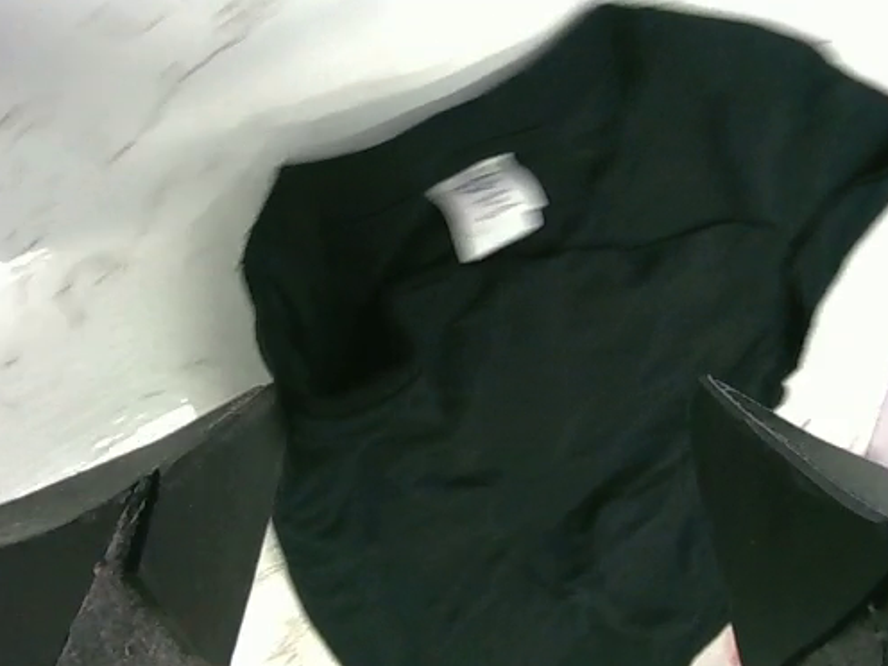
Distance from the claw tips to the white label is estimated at 0.12 meters.
